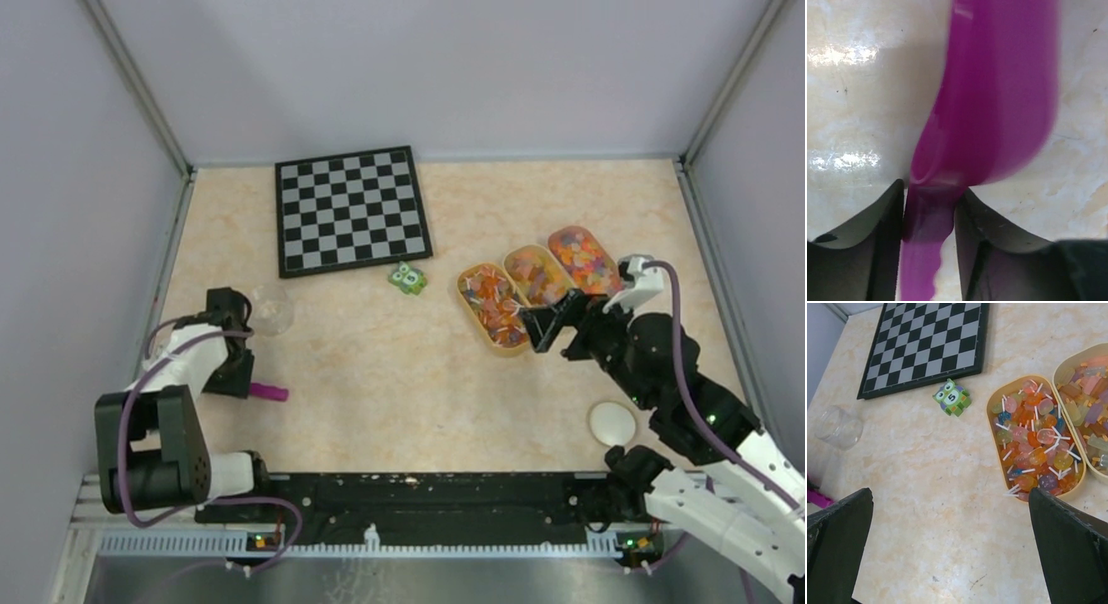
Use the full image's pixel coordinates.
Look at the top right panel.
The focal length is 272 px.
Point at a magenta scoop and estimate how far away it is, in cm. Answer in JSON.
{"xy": [990, 94], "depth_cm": 12.7}
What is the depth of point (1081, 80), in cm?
12.7
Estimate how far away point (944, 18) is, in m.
0.11
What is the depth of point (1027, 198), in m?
0.16
